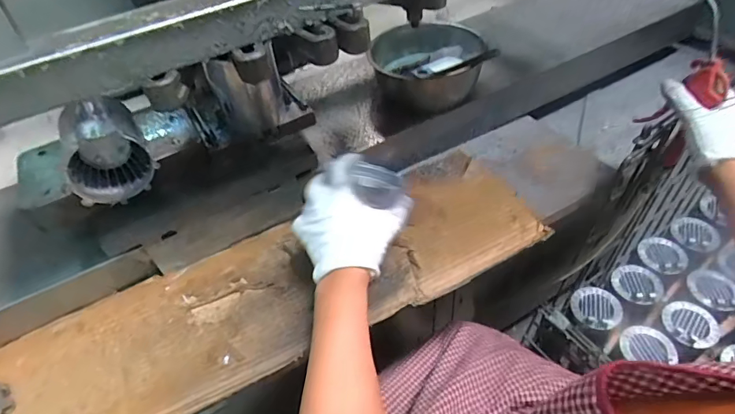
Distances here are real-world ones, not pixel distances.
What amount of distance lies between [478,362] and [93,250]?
0.523m

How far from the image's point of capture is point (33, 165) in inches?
22.74

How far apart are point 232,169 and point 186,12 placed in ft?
0.774

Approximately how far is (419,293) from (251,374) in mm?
213

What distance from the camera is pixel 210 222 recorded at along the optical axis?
594 millimetres

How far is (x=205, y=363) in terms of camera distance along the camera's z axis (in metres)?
0.510

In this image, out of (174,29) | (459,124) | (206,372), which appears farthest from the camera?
(459,124)

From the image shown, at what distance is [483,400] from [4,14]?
0.628 meters

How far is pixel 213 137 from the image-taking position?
608 mm

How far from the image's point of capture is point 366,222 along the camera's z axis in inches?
19.17

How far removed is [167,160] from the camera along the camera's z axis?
572mm

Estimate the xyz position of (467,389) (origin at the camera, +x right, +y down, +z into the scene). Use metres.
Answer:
(0.133, 0.244, 0.603)

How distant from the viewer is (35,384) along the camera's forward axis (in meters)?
0.513

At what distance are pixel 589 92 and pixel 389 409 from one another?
0.687 metres

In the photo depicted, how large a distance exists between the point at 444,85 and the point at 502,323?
0.817m

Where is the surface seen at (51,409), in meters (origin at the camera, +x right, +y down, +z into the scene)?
(-0.344, 0.220, 0.490)

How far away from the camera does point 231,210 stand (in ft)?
1.969

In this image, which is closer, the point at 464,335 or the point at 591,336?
the point at 464,335

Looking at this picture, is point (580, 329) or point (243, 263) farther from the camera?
point (580, 329)

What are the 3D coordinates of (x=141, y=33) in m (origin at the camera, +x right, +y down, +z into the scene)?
(-0.185, -0.142, 0.369)

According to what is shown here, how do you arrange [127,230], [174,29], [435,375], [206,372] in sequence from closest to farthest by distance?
[174,29]
[206,372]
[127,230]
[435,375]

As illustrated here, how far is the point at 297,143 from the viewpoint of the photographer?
623mm

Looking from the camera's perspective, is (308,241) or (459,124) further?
(459,124)
